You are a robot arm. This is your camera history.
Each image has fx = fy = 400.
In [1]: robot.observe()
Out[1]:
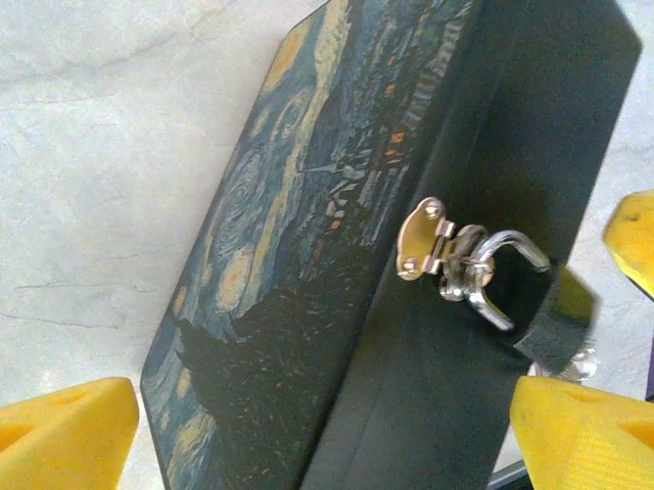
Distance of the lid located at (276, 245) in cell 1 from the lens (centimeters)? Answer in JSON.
{"estimate_cm": 15.5}
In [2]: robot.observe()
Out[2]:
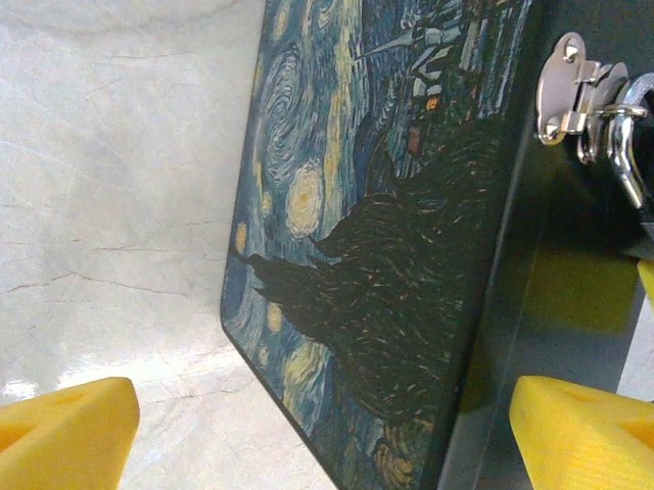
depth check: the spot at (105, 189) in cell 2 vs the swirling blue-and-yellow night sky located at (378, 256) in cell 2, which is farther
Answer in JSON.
{"estimate": "spot at (105, 189) in cell 2"}
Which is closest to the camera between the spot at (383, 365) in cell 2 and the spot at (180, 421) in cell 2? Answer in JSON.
{"estimate": "spot at (383, 365) in cell 2"}
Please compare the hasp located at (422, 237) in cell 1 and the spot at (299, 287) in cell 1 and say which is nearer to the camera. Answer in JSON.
{"estimate": "hasp located at (422, 237) in cell 1"}
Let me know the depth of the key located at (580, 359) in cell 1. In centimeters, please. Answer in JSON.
{"estimate_cm": 13.5}
